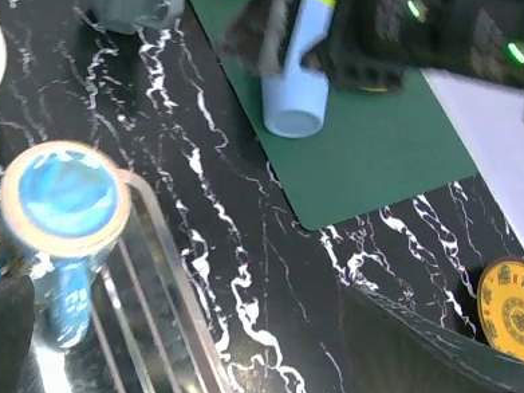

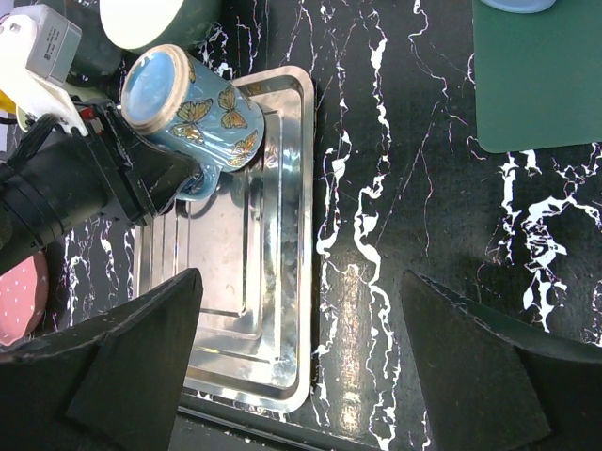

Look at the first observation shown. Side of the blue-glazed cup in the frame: left.
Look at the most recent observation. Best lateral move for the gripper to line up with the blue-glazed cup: left.
